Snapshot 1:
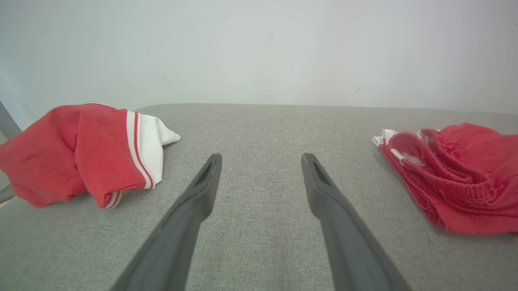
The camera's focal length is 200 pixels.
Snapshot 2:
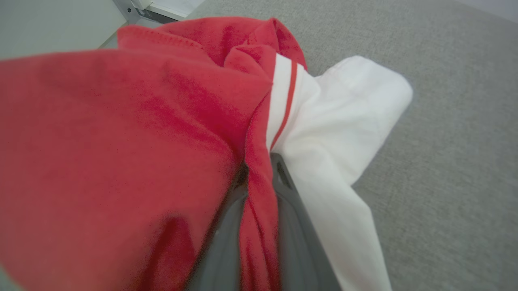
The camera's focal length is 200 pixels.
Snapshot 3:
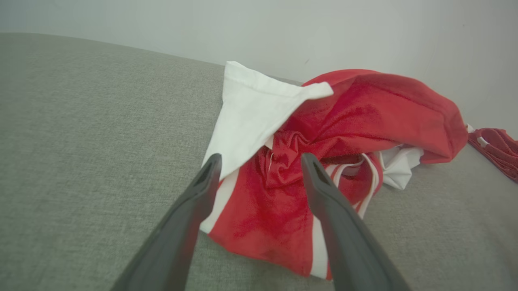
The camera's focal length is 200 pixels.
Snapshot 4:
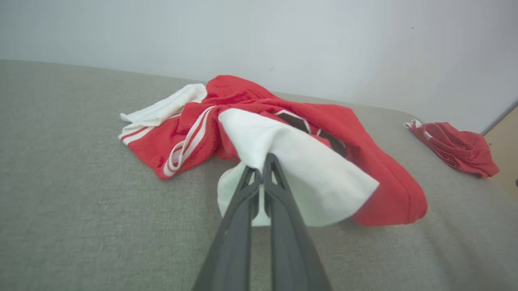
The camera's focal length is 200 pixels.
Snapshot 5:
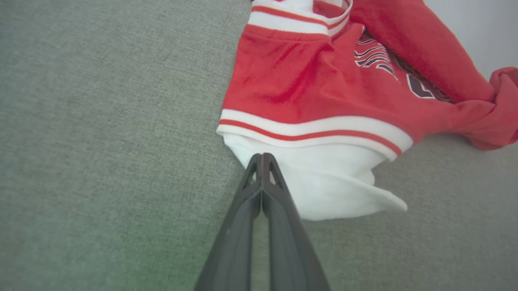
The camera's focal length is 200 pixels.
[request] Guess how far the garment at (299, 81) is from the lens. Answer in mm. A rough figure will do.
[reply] around 136 millimetres
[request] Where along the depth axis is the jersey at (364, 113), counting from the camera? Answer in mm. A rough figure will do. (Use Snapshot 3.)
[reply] around 165 millimetres
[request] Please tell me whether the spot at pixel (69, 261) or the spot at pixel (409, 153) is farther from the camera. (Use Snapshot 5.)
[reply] the spot at pixel (409, 153)
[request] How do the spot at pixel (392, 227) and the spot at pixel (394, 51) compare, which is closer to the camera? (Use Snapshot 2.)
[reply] the spot at pixel (392, 227)
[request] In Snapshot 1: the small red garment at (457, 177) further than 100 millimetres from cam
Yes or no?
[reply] yes
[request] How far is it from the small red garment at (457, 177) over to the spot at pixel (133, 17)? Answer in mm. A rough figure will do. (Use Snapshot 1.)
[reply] around 752 millimetres
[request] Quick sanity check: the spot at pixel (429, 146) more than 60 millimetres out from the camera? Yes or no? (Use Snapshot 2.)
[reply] yes
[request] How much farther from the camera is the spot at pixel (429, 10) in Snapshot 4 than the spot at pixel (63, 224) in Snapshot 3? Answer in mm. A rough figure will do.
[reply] 405 millimetres
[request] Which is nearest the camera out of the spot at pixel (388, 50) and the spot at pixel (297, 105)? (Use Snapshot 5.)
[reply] the spot at pixel (297, 105)
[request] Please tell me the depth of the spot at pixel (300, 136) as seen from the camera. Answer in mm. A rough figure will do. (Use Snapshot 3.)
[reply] around 168 millimetres
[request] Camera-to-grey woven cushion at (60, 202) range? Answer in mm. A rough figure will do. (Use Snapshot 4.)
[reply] around 155 millimetres
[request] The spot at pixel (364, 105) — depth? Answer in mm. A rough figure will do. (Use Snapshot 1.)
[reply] around 609 millimetres
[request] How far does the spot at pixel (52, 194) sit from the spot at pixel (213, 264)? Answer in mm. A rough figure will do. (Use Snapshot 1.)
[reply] around 195 millimetres
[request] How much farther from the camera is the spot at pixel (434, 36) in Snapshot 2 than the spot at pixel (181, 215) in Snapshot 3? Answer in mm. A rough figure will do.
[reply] 60 millimetres
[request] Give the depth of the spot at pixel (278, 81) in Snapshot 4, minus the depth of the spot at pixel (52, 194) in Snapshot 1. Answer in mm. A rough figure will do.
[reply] 384 millimetres
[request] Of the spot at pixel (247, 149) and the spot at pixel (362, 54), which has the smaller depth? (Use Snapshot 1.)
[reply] the spot at pixel (247, 149)
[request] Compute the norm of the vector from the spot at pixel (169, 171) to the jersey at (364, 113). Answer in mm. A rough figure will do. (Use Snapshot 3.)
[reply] around 168 millimetres
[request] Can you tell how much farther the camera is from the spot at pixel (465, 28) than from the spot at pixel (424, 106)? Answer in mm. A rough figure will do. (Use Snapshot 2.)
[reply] around 25 millimetres
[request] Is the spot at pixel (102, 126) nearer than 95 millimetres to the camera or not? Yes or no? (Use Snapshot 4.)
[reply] no
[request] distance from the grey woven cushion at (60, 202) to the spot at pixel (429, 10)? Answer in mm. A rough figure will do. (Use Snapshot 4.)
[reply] around 868 millimetres
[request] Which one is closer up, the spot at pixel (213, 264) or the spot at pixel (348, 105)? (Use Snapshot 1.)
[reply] the spot at pixel (213, 264)
